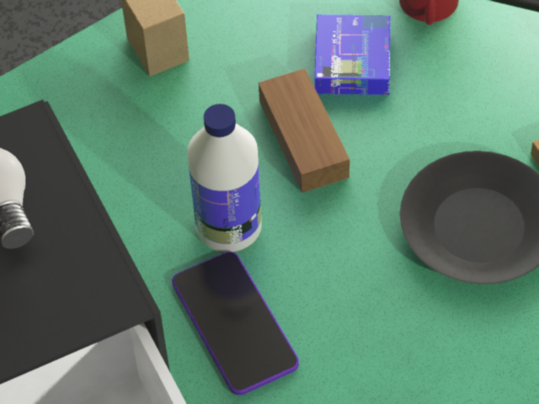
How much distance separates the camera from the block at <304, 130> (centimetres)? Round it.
177 centimetres
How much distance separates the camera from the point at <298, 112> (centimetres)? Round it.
178 centimetres
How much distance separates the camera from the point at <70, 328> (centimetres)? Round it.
122 centimetres
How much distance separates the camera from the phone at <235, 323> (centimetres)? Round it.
167 centimetres
